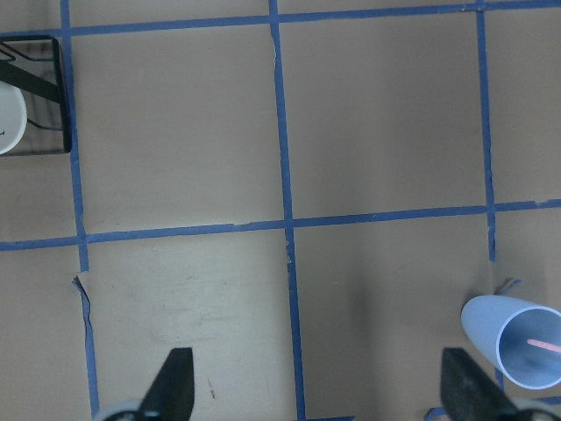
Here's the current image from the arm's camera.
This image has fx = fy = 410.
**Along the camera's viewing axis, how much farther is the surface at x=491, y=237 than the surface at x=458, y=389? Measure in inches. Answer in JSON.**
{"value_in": 13.9}

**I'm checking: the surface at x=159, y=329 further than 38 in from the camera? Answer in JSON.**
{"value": false}

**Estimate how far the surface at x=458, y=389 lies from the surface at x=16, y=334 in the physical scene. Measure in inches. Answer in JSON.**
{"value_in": 20.2}

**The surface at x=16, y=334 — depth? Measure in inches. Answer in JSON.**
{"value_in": 18.7}

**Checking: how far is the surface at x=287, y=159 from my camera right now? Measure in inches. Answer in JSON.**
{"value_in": 18.8}

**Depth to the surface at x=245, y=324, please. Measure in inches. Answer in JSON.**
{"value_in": 19.0}

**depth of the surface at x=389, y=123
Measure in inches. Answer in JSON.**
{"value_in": 18.9}

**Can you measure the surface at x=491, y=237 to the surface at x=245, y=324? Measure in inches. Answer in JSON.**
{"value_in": 12.3}

